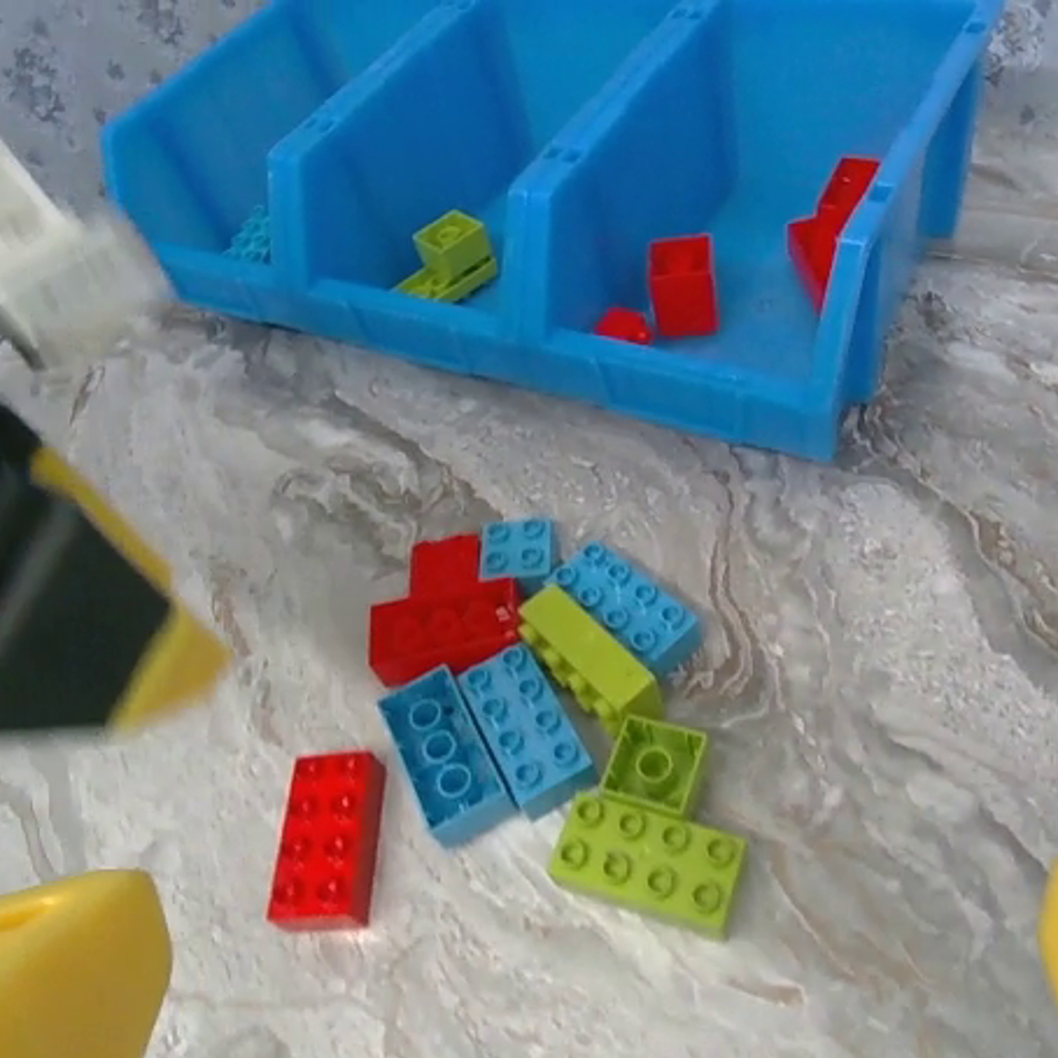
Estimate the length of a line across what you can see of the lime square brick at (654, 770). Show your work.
Actual size ~ 3.1 cm
Edges: (645, 805), (667, 724)
Size in the image = sqrt((667 - 645)**2 + (805 - 724)**2) = 84 px
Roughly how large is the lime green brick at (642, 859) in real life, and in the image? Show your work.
Actual size ~ 6.3 cm
Edges: (562, 833), (735, 890)
Size in the image = sqrt((735 - 562)**2 + (890 - 833)**2) = 182 px
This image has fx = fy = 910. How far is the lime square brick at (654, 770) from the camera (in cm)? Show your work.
Depth = focal length * actual size / size in the image = 910 * 3.1 / 84 = 33.6 cm
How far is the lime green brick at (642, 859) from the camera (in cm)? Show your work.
Depth = focal length * actual size / size in the image = 910 * 6.3 / 182 = 31.5 cm
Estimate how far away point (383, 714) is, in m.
0.363
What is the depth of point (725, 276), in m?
0.515
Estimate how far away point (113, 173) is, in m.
0.537
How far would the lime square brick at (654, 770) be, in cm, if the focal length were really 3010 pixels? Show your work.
Depth = focal length * actual size / size in the image = 3010 * 3.1 / 84 = 111.1 cm
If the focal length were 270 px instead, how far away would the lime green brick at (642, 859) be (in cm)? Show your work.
Depth = focal length * actual size / size in the image = 270 * 6.3 / 182 = 9.3 cm
